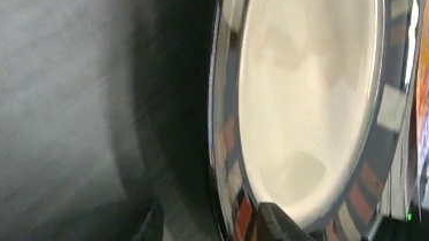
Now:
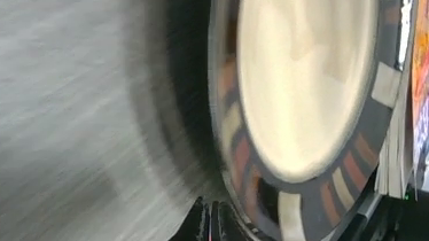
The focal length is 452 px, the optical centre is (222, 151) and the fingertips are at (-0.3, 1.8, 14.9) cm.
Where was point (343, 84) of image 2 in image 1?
[348, 110]
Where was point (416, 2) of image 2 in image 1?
[422, 18]
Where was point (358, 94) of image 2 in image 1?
[363, 121]
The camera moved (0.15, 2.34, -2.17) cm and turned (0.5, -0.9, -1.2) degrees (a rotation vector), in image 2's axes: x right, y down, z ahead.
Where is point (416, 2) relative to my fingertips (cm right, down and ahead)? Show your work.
In image 1: (422, 18)
Lens distortion: small
With the camera's turn undone = (422, 18) rotated by (-0.5, 0.9, 1.2) degrees = (433, 26)
Parallax in y = 26 - 2 = 24 px
Pixels from centre = 26 - 151 = -125 px
Depth = (focal length * move down - pixels from centre * move ahead) / parallax = (452 * 2.34 - (-125) * (-2.17)) / 24 = (1057.68 - 271.25) / 24 = 786.43 / 24 = 32.8 cm
Right of the camera ~ 14.3 cm
Down from the camera ~ -10.9 cm
Offset = (right, down, depth) - fingertips = (14.3, -10.9, 32.8) - (-0.3, 1.8, 14.9) = (14.6, -12.7, 17.9) cm
Between the fingers? no
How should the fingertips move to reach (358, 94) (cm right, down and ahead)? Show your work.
In image 1: (363, 121)
Lens distortion: small
With the camera's turn undone = (363, 121) rotated by (-0.5, 0.9, 1.2) degrees = (371, 128)
Parallax in y = 128 - 94 = 34 px
Pixels from centre = 128 - 151 = -23 px
Depth = (focal length * move down - pixels from centre * move ahead) / parallax = (452 * 2.34 - (-23) * (-2.17)) / 34 = (1057.68 - 49.91) / 34 = 1007.77 / 34 = 29.6 cm
Right of the camera = (x - centre x) * depth / focal length = (358 - 222) * 29.6 / 452 = 8.9 cm
Down from the camera = (y - centre y) * depth / focal length = (94 - 151) * 29.6 / 452 = -3.7 cm
Offset = (right, down, depth) - fingertips = (8.9, -3.7, 29.6) - (-0.3, 1.8, 14.9) = (9.2, -5.5, 14.7) cm
Between the fingers? no
